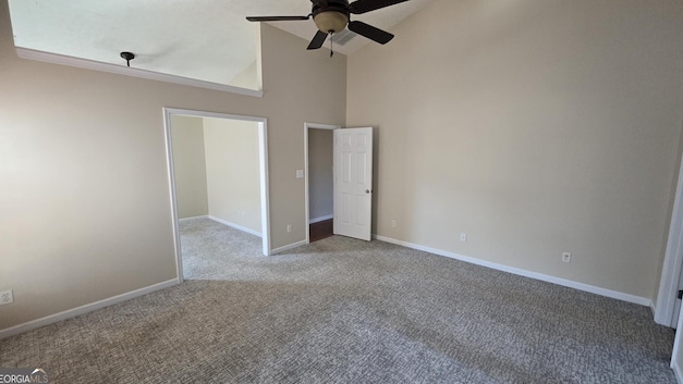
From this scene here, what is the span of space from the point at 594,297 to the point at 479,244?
1.28 meters

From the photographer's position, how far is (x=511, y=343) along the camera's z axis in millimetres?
2361

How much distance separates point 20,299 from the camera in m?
2.44

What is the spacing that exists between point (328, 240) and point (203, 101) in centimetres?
298

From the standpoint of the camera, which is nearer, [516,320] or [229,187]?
[516,320]

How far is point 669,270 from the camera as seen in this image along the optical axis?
8.46 feet

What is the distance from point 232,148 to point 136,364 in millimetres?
4187

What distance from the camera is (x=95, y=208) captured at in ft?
9.02

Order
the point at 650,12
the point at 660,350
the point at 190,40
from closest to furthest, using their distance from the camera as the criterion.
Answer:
the point at 660,350
the point at 650,12
the point at 190,40

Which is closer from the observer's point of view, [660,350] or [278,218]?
[660,350]

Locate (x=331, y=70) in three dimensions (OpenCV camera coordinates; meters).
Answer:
(-0.17, -2.15, 4.82)

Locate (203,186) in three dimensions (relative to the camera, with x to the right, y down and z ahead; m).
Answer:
(-3.30, -0.13, 6.50)

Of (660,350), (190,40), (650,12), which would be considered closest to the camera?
(660,350)

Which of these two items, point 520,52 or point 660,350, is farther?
point 520,52

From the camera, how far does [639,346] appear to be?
2.32 meters

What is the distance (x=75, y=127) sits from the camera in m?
2.58

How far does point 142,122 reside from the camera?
2.94 meters

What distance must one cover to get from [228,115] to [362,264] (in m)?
2.75

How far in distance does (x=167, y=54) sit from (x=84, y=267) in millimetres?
3211

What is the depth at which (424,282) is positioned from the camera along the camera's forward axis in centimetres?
344

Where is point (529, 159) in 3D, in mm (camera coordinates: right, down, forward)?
(2362, -410, 3443)

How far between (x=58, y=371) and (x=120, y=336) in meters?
0.42

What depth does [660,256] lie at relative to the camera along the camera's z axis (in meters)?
2.83
